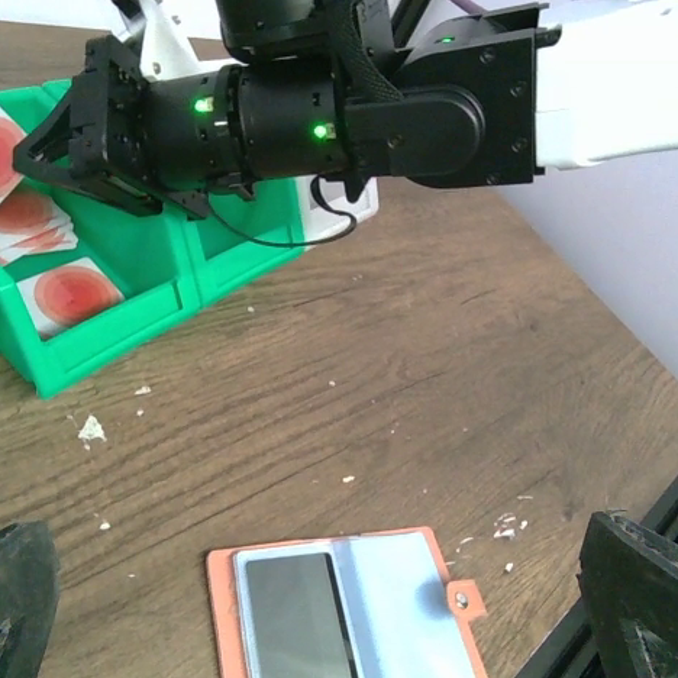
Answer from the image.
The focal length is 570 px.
Input: where is the red round blot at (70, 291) relative to the camera? answer as x, y, z in millimeters, using x right, y up, z backward.
Output: -165, 37, -380
